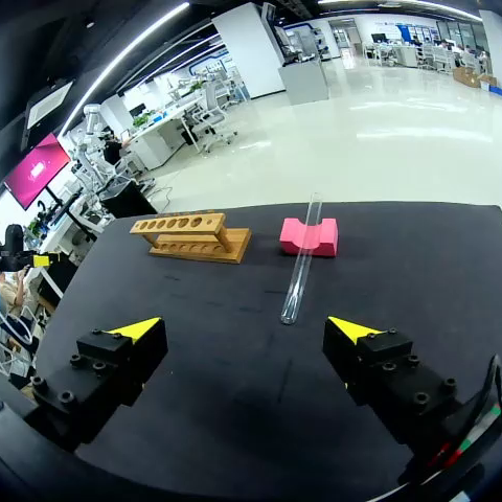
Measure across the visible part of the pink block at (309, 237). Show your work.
True span: about 8.1 cm
Edges: (280, 236), (337, 238)
Apparent span = sqrt((337 - 280)^2 + (238 - 236)^2) = 57 px
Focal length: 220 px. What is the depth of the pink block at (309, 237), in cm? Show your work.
Depth = focal length * true span / apparent span = 220 * 8.1 / 57 = 31.3 cm
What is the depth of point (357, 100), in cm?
255.3
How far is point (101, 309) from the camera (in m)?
0.431
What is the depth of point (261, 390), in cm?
22.4
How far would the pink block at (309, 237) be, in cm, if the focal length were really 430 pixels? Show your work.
Depth = focal length * true span / apparent span = 430 * 8.1 / 57 = 61.1 cm
